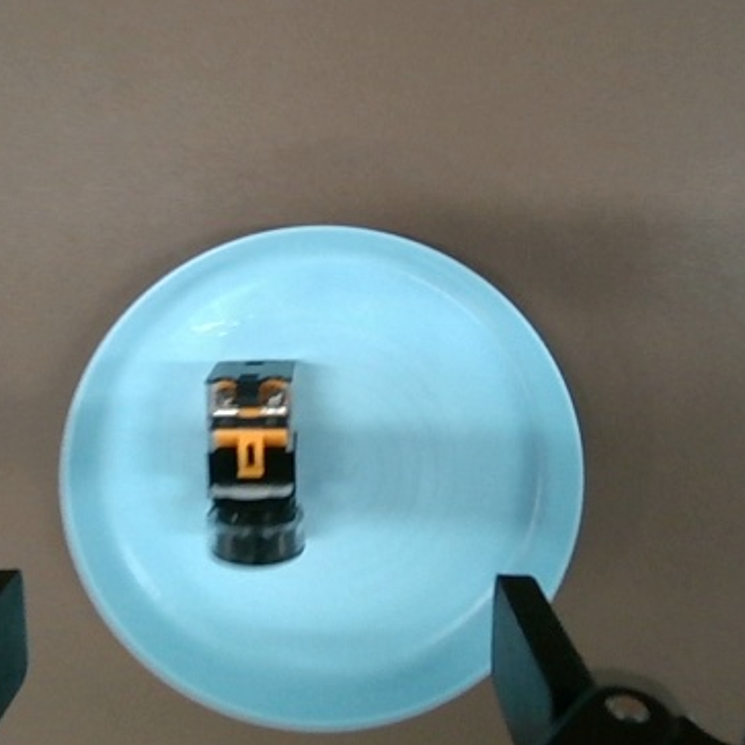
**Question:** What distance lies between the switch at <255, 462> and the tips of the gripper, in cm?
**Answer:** 10.0 cm.

